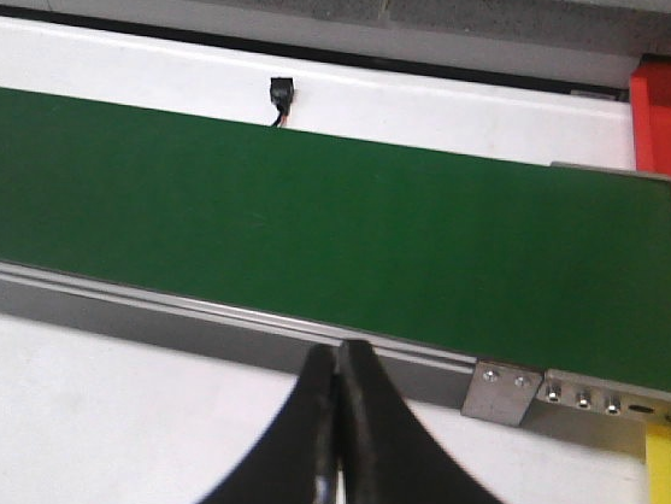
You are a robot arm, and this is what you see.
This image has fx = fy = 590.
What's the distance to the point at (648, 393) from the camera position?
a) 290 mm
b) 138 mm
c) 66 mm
a
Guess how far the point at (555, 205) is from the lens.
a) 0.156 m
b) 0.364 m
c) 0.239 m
b
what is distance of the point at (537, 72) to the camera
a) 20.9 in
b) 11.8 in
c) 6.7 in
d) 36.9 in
a
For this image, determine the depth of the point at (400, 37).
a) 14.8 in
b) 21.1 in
b
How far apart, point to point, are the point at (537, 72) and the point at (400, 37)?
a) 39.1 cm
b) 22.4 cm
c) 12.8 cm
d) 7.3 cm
c
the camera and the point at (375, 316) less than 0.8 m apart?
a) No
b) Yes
b
